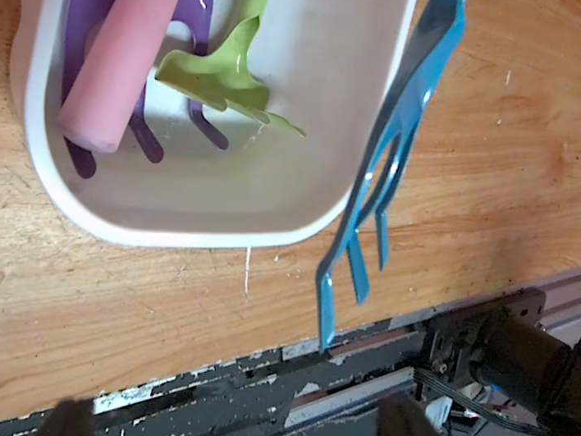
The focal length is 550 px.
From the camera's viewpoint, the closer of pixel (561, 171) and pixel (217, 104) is pixel (217, 104).
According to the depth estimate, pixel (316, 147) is 0.269 meters from the camera.
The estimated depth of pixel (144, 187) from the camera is 0.213 meters.
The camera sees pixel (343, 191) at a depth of 0.255 meters.
